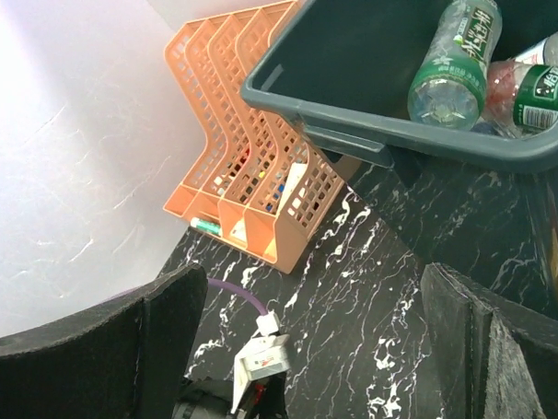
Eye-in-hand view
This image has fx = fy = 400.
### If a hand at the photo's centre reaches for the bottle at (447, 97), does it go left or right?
right

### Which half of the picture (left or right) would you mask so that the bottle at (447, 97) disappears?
right

